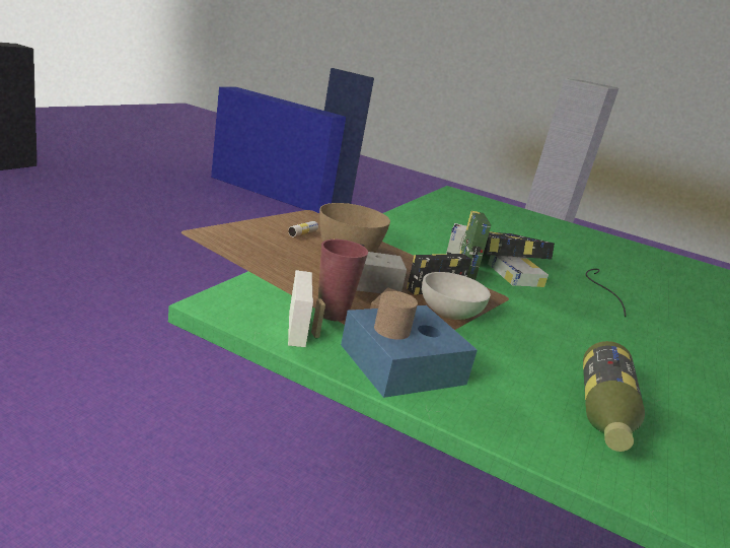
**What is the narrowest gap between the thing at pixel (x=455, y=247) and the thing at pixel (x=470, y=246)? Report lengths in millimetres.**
~26 millimetres

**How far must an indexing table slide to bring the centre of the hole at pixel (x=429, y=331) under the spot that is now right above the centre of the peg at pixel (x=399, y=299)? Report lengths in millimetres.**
~53 millimetres

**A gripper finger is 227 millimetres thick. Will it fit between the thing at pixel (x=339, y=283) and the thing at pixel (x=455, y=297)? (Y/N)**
N

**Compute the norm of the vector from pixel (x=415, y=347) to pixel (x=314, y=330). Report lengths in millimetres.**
~157 millimetres

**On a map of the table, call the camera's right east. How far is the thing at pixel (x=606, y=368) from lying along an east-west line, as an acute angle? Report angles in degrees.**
~72°

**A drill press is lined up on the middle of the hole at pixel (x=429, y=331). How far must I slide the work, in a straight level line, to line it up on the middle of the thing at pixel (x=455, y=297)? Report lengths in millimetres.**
~200 millimetres

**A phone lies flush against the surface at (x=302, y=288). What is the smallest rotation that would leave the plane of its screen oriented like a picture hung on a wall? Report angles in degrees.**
~90°

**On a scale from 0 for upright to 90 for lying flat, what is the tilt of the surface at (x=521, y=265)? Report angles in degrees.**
~90°

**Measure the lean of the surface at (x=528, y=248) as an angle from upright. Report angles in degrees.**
~14°

